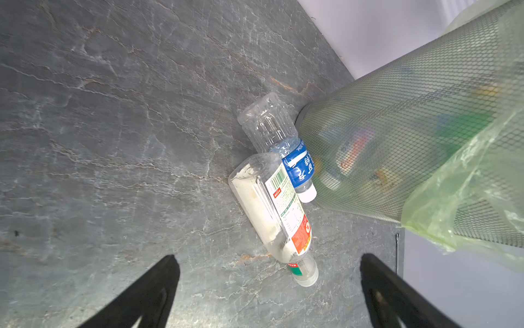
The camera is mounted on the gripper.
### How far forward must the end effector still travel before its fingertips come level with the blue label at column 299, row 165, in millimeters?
158 millimeters

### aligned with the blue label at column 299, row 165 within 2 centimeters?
no

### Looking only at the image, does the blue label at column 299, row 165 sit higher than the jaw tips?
yes

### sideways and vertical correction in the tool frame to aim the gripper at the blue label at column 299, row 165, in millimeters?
right 48 millimeters / down 29 millimeters

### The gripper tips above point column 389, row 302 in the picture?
yes

